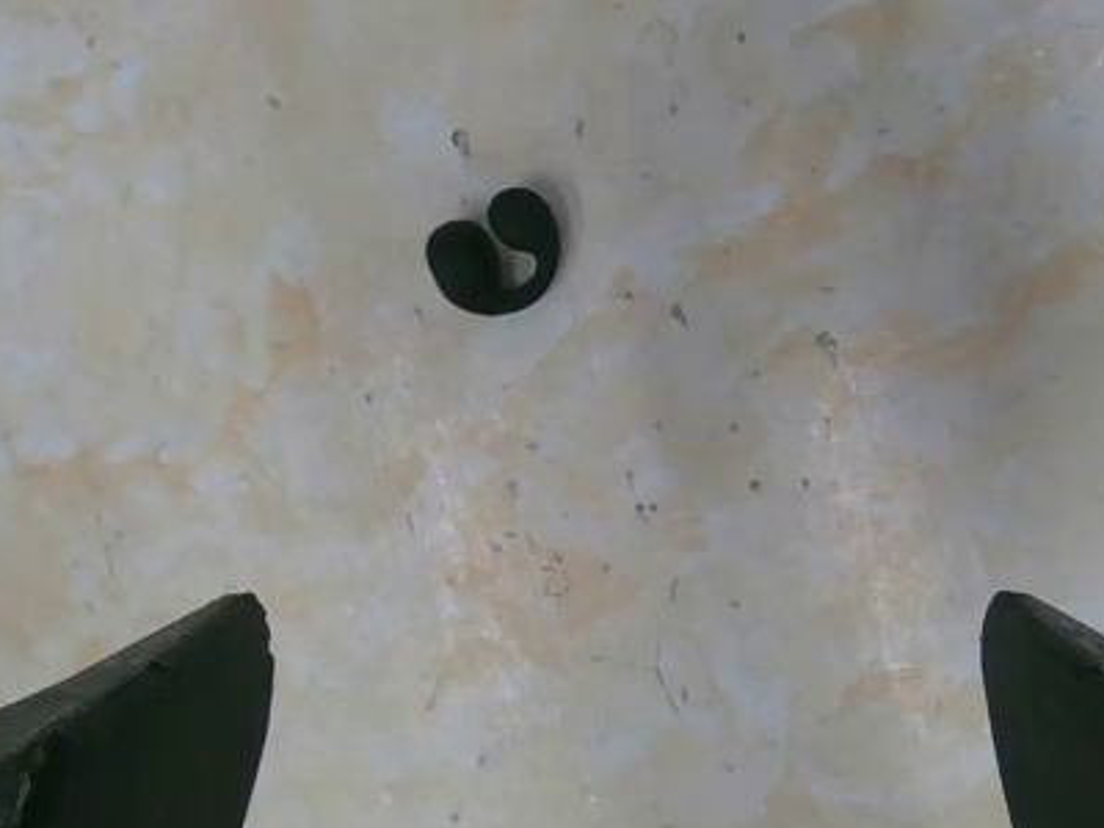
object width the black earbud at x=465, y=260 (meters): 0.02
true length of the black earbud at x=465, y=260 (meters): 0.03
